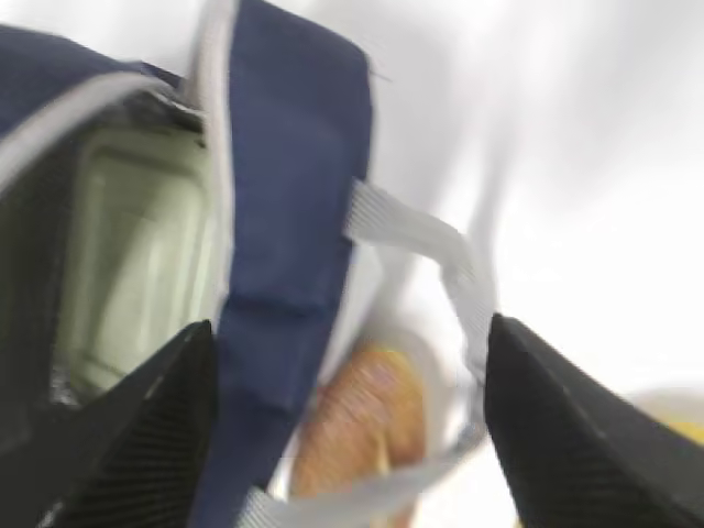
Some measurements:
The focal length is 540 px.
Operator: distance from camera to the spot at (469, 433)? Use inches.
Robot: 11 inches.
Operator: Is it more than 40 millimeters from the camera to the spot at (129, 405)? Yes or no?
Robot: Yes.
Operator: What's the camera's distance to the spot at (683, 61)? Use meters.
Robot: 0.24 meters.
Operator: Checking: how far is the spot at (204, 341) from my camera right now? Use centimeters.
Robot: 11 centimeters.
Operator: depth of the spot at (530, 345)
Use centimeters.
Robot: 10 centimeters.
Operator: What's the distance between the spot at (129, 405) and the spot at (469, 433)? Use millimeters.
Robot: 226 millimeters.
